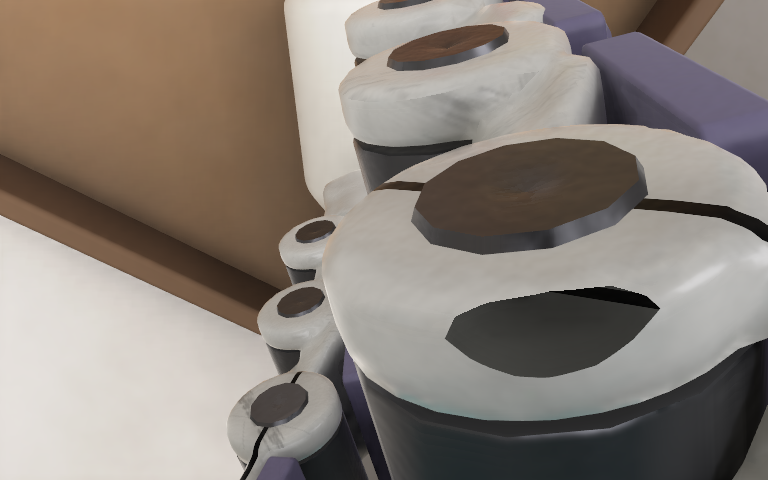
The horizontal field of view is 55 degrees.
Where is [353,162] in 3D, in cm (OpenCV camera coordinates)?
(-0.8, -2.0, 19.1)

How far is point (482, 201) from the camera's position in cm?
2.4

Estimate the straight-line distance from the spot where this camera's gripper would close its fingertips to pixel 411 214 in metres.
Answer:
0.124

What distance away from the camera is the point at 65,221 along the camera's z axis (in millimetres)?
222

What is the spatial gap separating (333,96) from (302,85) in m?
0.012

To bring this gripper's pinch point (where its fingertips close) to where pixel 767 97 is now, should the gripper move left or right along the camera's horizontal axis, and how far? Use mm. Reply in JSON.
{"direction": "right", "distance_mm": 540}

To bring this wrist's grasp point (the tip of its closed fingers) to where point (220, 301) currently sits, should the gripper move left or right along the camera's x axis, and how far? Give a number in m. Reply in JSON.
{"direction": "left", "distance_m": 0.054}

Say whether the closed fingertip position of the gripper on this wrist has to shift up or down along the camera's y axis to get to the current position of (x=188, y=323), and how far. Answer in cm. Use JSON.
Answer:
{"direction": "down", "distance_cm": 3.0}

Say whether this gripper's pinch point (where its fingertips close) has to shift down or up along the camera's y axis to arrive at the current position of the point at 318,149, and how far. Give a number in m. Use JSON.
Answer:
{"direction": "up", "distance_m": 0.025}

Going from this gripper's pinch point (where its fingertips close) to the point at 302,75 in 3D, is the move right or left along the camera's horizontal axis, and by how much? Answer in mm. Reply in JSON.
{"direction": "left", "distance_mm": 23}

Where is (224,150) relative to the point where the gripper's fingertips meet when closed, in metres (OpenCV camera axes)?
(-0.054, -0.031, 0.091)

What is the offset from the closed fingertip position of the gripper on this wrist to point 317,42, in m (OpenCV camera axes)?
(-0.018, -0.050, 0.032)

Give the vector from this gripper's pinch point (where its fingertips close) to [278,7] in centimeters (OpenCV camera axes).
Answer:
(-3.4, -7.2, 7.4)

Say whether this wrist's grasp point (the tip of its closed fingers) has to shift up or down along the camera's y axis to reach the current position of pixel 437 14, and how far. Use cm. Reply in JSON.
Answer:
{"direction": "up", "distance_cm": 2.0}

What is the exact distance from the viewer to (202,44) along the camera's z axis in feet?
0.743

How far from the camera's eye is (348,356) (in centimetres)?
10.1

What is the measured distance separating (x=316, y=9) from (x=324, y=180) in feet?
0.148

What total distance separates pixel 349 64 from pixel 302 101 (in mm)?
22

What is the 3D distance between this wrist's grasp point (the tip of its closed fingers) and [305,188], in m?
0.104

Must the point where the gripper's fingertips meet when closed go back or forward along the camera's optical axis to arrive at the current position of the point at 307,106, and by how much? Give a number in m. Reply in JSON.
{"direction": "forward", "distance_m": 0.044}
